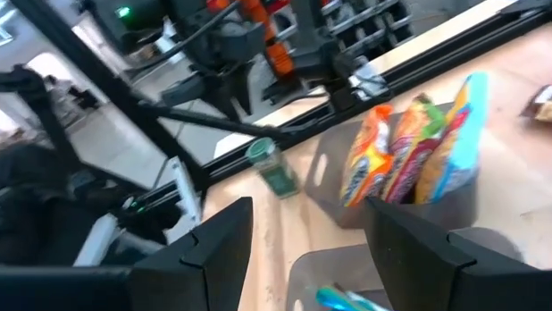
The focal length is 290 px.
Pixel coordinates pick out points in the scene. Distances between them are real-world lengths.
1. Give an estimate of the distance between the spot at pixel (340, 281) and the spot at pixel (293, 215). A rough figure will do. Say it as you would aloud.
one hundred fifty-six millimetres
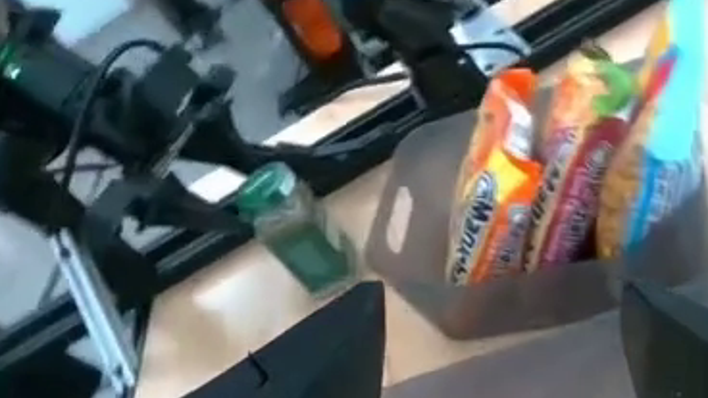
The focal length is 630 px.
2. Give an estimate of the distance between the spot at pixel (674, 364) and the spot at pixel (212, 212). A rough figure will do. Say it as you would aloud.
four hundred forty-nine millimetres
